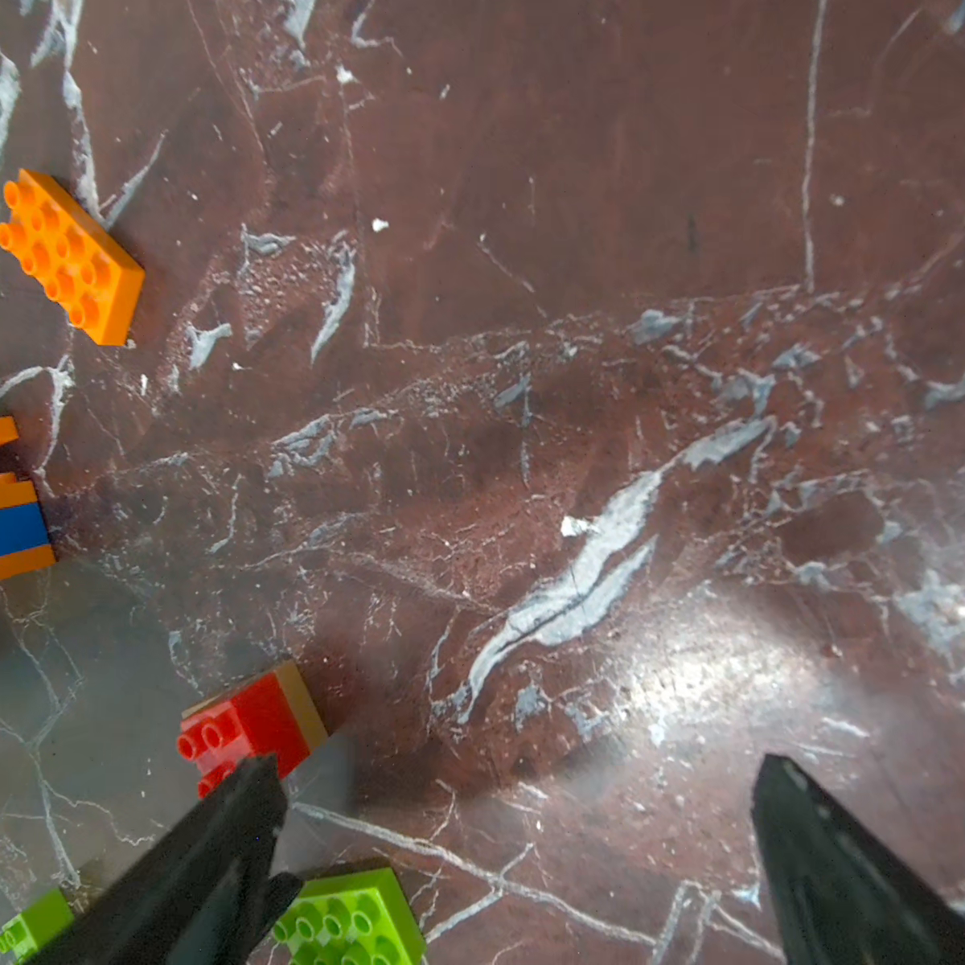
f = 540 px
Operator: If the arm picks up the orange brick at (88,276) and sets it down on the small green brick at (346,922), is its sideways motion in the image leftward?
Robot: No.
Operator: To grab the orange brick at (88,276) from the side while staying clear of the small green brick at (346,922), approach from its right or left side, camera's view?
Robot: Left.
